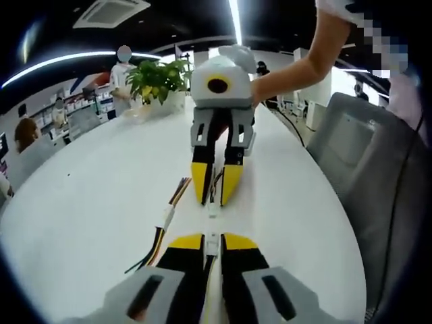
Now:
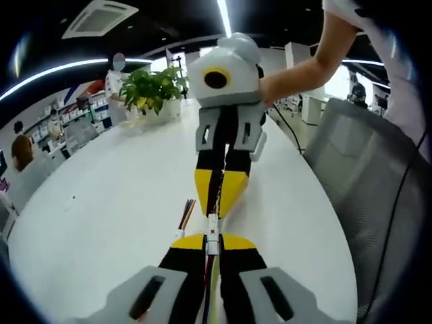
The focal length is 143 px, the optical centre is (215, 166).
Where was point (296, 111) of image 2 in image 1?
[301, 116]
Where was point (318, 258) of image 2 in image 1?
[323, 251]
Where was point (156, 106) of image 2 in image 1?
[161, 96]
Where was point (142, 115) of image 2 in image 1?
[146, 105]
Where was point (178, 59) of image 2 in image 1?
[187, 55]
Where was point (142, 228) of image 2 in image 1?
[131, 206]
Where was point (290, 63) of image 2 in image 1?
hidden
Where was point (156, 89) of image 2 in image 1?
[163, 80]
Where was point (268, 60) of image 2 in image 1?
[275, 64]
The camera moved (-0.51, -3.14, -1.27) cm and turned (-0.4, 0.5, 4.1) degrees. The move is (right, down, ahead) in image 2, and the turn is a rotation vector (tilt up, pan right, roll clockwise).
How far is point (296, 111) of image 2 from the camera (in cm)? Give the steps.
Same point in image 1: (301, 116)
Lens distortion: too large to triangulate
Depth by eye ≈ 363.2 cm
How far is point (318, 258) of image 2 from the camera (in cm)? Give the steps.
Same point in image 1: (323, 251)
Lens distortion: too large to triangulate
Depth by eye ≈ 11.3 cm
